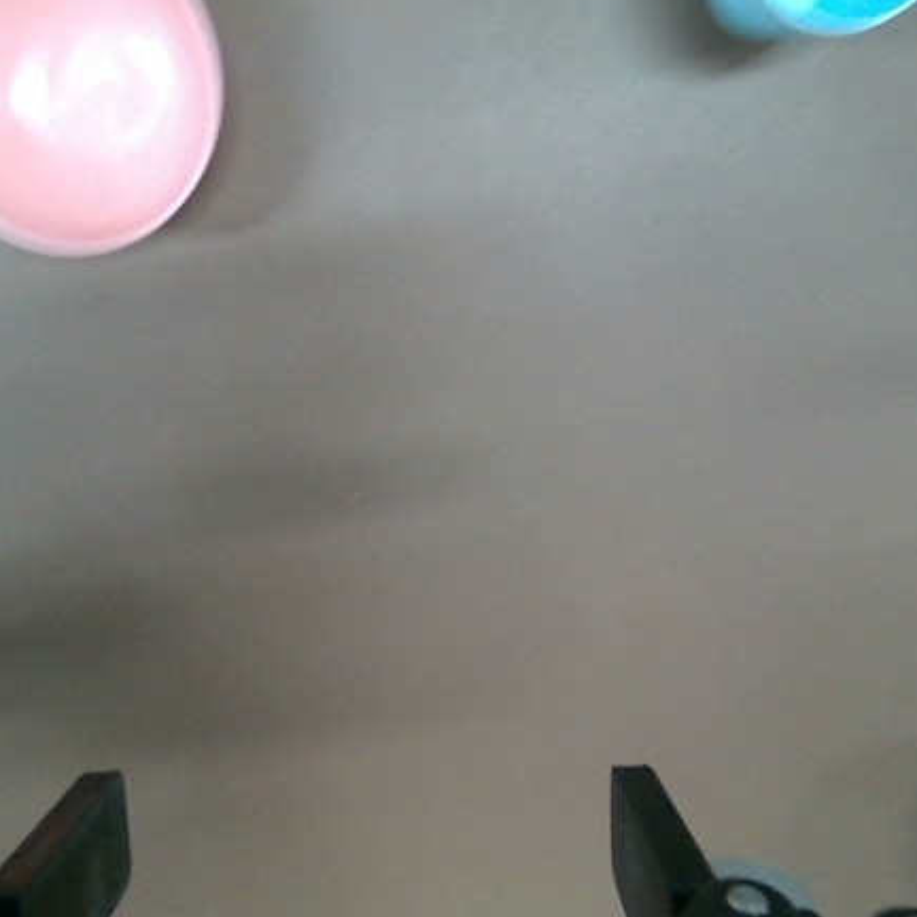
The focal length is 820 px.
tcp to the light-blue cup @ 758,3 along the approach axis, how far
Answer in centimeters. 18.8 cm
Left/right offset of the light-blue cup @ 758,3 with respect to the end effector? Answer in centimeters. 14.5 cm right
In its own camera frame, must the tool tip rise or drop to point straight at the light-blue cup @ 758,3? up
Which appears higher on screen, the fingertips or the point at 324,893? the fingertips
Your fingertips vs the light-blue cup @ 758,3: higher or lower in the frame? lower
